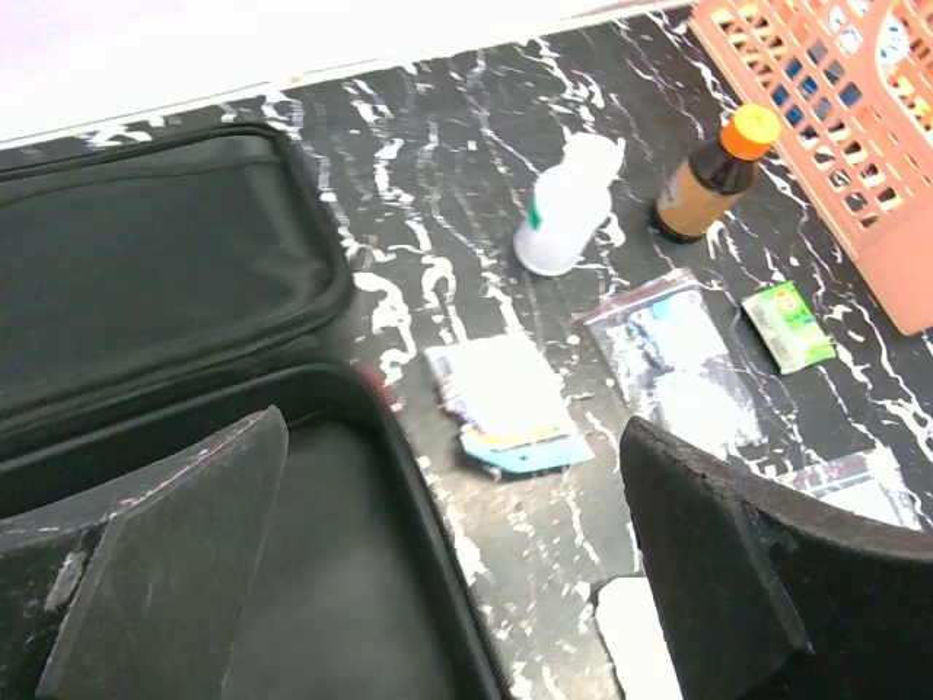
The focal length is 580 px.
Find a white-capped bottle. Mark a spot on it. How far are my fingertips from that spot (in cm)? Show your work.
Where the fingertips would meet: at (448, 427), depth ≈ 14.9 cm
White-capped bottle: at (572, 200), depth ≈ 32.3 cm
Ahead = object depth - fingertip depth = 32.3 - 14.9 = 17.4 cm
Right of the fingertips ≈ 6.7 cm
Down from the fingertips ≈ -10.6 cm
Distance = √(ahead² + right² + down²) = √(17.4² + 6.7² + (-10.6)²) = 21.4 cm
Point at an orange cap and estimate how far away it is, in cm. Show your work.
Position in the image: (752, 127)
Opposite edges: (728, 153), (771, 110)
Apparent span = √((771 - 728)² + (153 - 110)²) = 61 px
Actual span ≈ 3.3 cm
Distance from the camera = focal length × actual span / apparent span = 580 × 3.3 / 61 = 31.4 cm
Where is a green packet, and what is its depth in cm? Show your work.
Position in the image: (795, 339)
Opposite edges: (767, 290), (810, 364)
Apparent span = √((810 - 767)² + (364 - 290)²) = 86 px
Actual span ≈ 5.6 cm
Distance from the camera = focal length × actual span / apparent span = 580 × 5.6 / 86 = 37.8 cm
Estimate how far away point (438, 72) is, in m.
0.45
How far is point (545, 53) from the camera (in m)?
0.47
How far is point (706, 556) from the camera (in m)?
0.10
